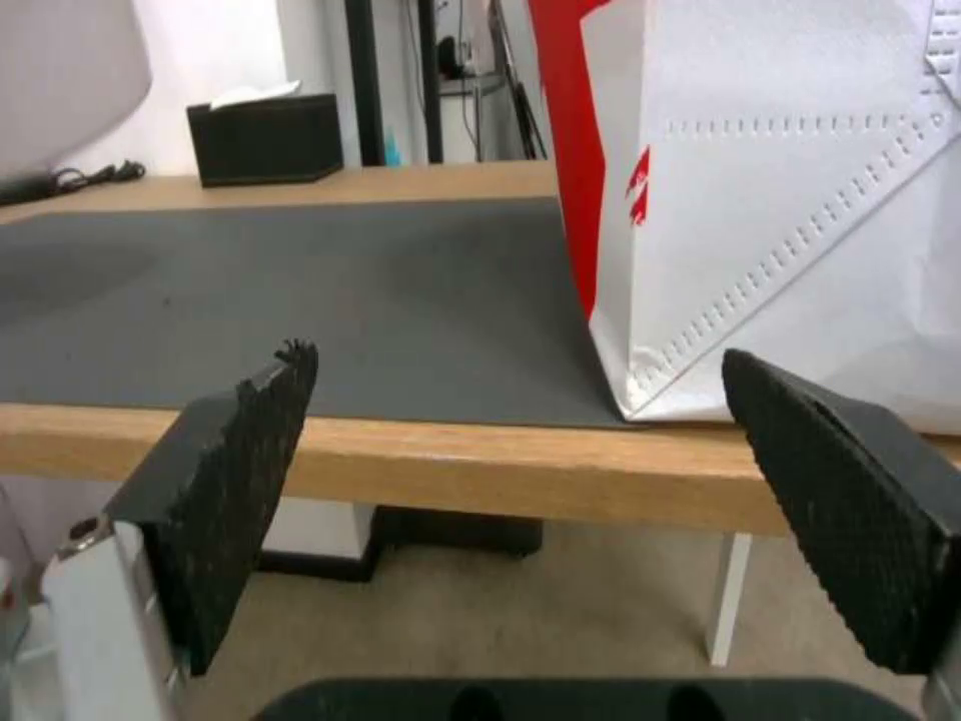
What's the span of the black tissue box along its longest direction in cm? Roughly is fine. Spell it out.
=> twenty-three centimetres
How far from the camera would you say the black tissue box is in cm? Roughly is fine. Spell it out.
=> seventy-five centimetres
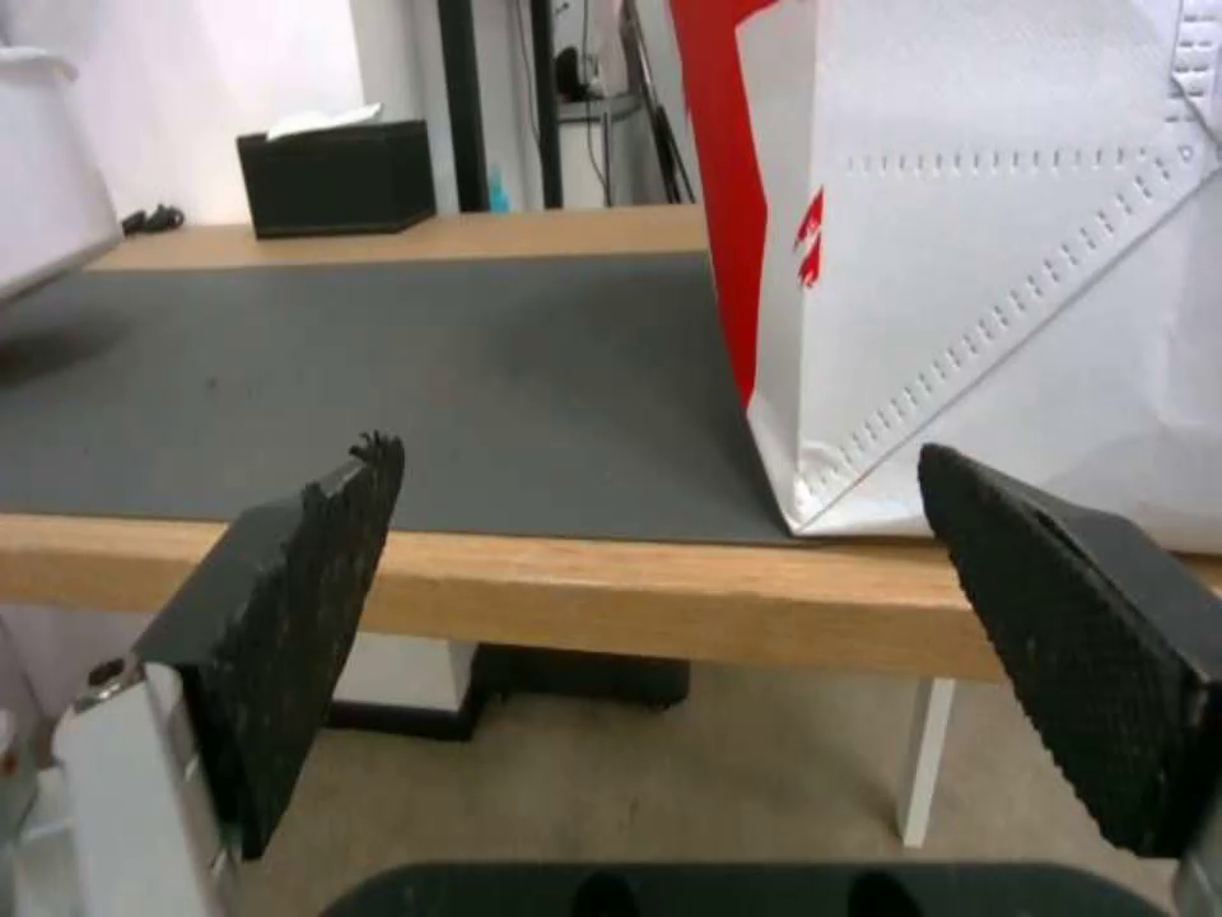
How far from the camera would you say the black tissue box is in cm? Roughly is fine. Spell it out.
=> seventy-five centimetres
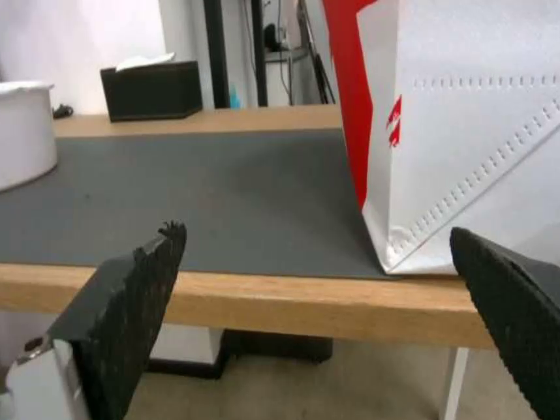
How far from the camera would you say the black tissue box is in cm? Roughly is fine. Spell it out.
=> seventy-five centimetres
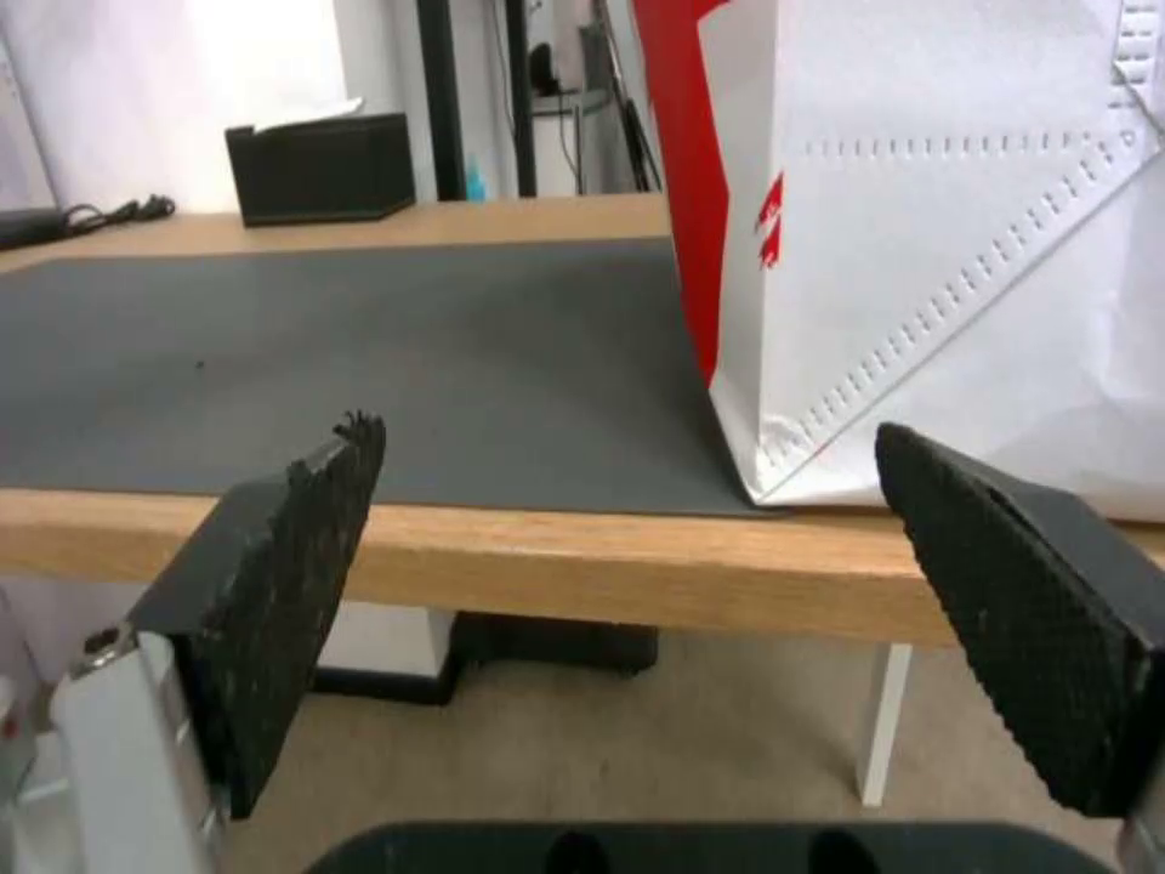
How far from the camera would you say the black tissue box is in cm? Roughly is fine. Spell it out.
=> seventy-five centimetres
